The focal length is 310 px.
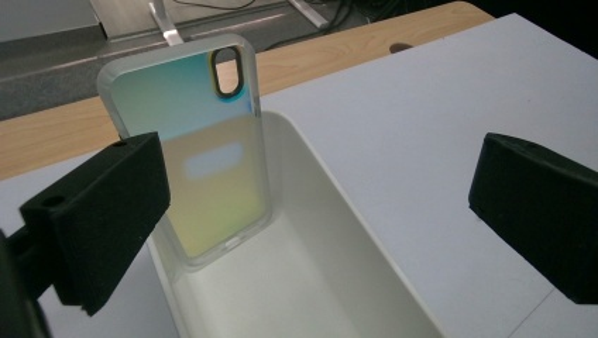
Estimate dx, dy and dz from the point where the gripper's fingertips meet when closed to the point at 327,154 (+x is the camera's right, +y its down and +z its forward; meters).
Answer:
(0.024, -0.010, 0.194)

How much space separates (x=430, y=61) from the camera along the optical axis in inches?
16.40

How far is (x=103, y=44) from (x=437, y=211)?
1.666 m

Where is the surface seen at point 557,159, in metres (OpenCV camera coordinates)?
(0.059, -0.002, 0.070)

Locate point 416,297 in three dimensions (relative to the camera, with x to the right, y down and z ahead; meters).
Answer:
(0.052, 0.057, 0.134)

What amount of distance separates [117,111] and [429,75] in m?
0.376

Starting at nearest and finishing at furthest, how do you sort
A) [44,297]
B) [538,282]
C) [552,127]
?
[44,297], [538,282], [552,127]

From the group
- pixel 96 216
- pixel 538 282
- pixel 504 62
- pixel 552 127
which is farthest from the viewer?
pixel 504 62

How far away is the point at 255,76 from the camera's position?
6.71 inches

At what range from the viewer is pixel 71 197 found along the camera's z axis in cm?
5.6

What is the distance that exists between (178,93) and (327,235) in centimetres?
11.9

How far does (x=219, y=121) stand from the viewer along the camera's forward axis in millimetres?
177

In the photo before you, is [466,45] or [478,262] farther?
[466,45]

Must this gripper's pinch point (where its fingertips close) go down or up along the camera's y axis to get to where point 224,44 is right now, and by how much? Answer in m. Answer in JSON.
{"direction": "up", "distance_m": 0.055}

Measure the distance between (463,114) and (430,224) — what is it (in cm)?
16.5

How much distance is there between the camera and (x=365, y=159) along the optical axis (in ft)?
0.990

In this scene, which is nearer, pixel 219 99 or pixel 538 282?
pixel 219 99

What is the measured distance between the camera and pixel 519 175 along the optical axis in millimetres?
73

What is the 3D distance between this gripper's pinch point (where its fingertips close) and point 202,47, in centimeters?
8.0

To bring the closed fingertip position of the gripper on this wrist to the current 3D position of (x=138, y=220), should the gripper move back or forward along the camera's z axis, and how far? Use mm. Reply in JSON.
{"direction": "back", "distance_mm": 32}

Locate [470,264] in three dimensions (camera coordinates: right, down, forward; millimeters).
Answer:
(140, 78, 248)

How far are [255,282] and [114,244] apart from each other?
0.165m

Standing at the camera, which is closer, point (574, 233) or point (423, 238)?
point (574, 233)

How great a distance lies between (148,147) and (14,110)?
58.42 inches

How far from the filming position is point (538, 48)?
18.42 inches

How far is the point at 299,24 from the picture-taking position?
1693 mm

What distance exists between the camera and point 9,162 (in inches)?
11.02
